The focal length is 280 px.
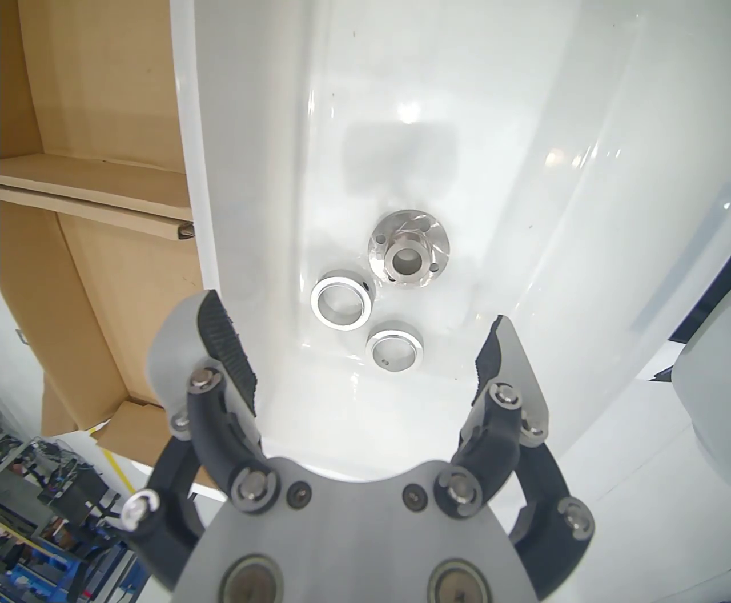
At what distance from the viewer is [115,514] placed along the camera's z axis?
2.599m

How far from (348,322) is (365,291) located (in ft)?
0.111

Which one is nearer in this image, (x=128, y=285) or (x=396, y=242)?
(x=396, y=242)

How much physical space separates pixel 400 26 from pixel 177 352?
0.616 ft

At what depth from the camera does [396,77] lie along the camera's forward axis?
148 mm

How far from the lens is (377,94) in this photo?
15.4cm

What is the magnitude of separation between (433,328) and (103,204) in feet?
0.777

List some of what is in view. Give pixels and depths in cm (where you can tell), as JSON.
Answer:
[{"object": "flanged hub", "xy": [409, 256], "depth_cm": 18.2}, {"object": "wide ring", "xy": [342, 297]}, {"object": "smaller collar", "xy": [395, 346], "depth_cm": 23.6}]

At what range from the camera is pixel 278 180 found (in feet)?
0.598

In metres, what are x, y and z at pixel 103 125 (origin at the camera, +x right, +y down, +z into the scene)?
(-0.191, -0.136, 0.189)

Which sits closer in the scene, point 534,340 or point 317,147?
point 317,147

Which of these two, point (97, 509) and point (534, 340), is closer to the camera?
point (534, 340)

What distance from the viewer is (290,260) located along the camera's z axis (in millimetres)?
216

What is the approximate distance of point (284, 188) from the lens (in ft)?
0.611

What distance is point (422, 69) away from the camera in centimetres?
14.4

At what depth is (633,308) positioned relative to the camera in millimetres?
184

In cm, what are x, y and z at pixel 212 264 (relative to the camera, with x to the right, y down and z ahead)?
(-6.5, -1.8, 12.1)

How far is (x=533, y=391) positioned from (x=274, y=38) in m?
0.204
